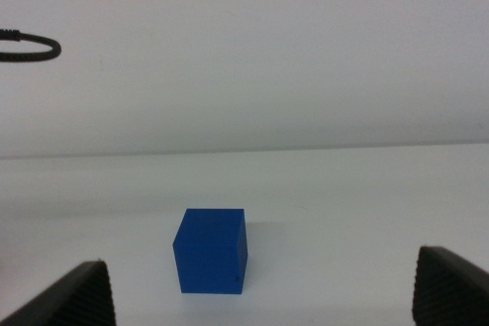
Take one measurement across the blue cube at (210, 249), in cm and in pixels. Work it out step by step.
Physical size ≈ 6.8 cm
Edge pixels: (210, 209), (210, 293)
Size in pixels = 293 − 209 = 84 px
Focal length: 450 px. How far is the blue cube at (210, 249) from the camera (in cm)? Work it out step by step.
Depth = focal length × physical size ÷ size in pixels = 450 × 6.8 ÷ 84 = 36.4 cm
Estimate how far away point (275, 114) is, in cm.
63.8
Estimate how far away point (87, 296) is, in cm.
10.3
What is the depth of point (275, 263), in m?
0.395
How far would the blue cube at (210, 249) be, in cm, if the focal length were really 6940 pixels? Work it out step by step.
Depth = focal length × physical size ÷ size in pixels = 6940 × 6.8 ÷ 84 = 561.8 cm
